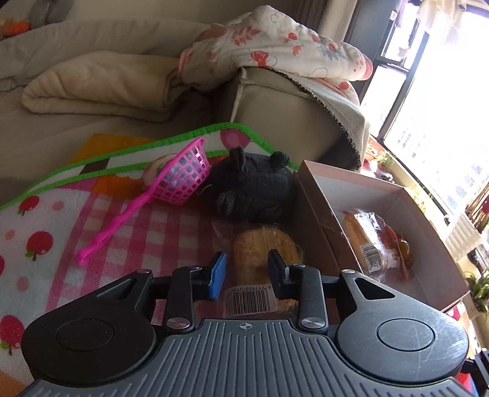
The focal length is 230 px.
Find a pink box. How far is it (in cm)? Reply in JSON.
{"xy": [318, 219], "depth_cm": 19.5}
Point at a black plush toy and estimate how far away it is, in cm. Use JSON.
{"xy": [254, 186], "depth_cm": 19.6}
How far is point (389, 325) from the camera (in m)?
0.050
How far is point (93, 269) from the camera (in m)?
0.147
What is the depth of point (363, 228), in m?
0.238
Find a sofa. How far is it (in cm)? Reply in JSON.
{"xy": [275, 97], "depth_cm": 31.1}
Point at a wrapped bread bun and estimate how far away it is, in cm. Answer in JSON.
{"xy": [259, 253], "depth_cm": 16.5}
